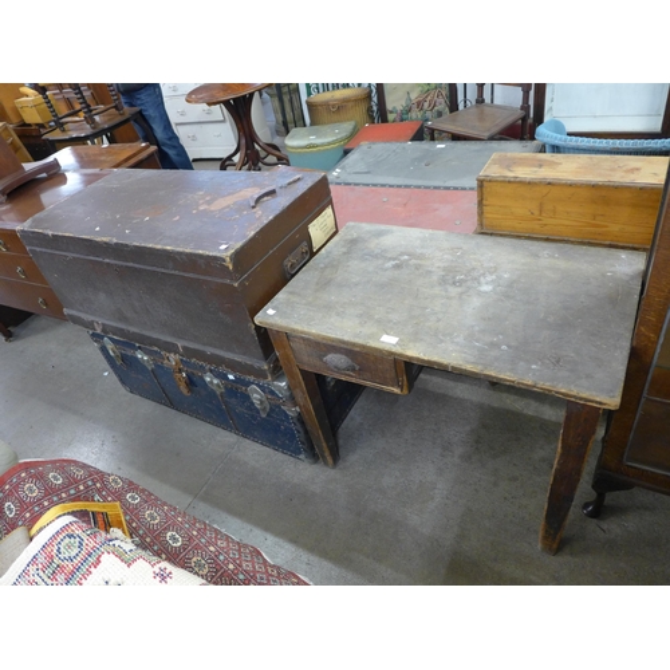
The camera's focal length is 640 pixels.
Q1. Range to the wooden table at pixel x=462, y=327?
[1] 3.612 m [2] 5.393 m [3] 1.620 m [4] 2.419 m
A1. 3

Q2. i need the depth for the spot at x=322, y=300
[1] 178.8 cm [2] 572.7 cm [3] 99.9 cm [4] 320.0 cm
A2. 1

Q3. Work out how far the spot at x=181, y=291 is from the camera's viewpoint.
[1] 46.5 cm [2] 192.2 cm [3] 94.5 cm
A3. 2

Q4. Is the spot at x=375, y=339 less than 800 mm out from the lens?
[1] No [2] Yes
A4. 1

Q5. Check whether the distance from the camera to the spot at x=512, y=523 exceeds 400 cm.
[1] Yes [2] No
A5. 2

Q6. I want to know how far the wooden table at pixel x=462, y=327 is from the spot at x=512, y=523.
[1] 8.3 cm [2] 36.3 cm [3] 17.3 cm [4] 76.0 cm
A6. 4

